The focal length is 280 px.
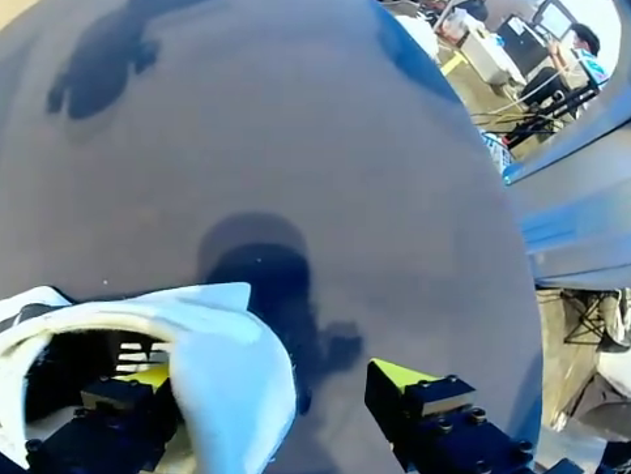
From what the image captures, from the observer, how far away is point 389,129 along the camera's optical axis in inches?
8.48

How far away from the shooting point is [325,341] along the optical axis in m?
0.168

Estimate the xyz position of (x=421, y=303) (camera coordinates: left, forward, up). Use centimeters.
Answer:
(-7.8, 18.8, -4.7)

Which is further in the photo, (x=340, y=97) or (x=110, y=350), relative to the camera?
(x=340, y=97)

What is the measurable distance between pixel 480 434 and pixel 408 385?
0.032 metres

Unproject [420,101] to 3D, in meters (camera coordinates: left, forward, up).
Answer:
(-0.105, 0.233, 0.132)

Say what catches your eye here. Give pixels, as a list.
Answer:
- shoe (229, 381)

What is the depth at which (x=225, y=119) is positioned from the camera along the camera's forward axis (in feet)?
0.616

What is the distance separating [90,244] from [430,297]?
25.0cm

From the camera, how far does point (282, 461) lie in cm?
14.3

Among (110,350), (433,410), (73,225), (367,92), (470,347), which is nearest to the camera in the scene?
(433,410)

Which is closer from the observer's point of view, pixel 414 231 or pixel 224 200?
pixel 224 200

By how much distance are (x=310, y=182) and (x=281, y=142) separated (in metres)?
0.037

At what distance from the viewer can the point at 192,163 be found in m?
0.175

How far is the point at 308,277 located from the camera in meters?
0.175

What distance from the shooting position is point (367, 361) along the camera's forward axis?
17.1cm

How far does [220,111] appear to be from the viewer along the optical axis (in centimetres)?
18.8

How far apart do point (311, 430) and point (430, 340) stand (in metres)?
0.107
